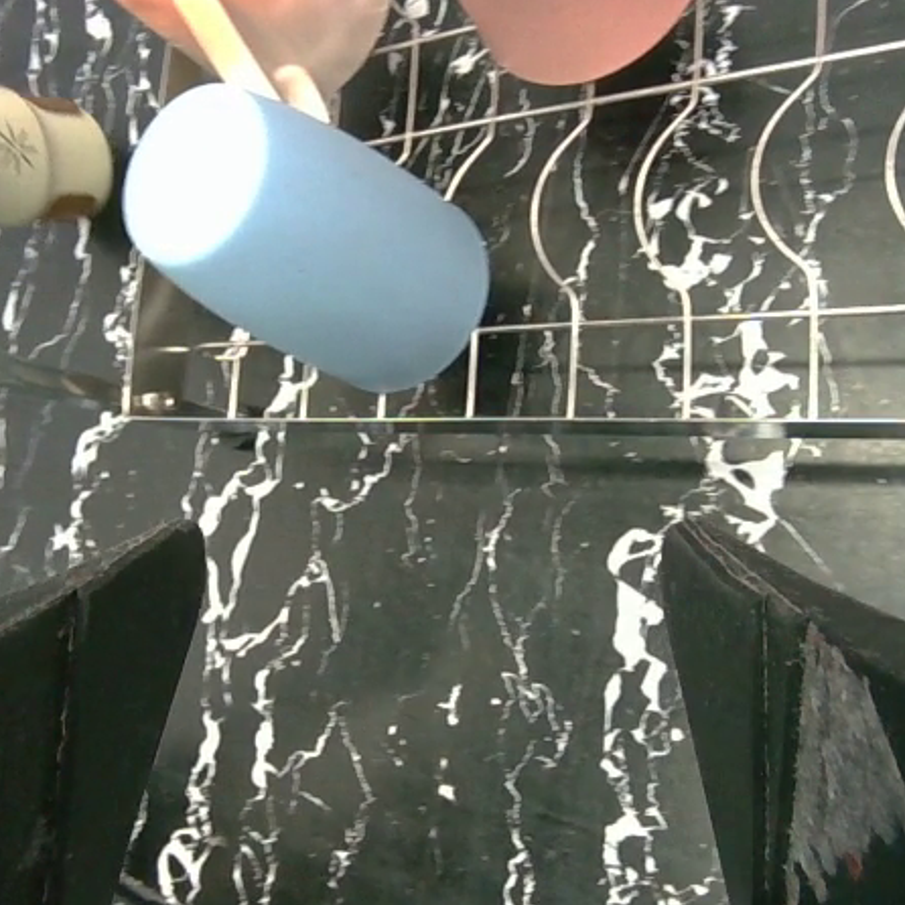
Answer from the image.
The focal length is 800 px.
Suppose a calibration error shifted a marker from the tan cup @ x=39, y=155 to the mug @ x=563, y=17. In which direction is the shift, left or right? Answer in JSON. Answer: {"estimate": "right"}
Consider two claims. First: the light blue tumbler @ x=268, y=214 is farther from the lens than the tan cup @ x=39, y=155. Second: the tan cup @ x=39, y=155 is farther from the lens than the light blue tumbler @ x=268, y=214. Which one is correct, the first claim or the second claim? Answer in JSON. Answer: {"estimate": "the second claim"}
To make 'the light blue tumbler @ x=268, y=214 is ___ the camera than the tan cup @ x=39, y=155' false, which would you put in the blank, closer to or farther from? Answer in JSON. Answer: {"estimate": "farther from"}
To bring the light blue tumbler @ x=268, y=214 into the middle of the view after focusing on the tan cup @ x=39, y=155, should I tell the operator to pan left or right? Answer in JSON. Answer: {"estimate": "right"}
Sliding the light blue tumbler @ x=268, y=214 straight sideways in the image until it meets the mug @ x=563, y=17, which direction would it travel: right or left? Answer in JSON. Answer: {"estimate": "right"}
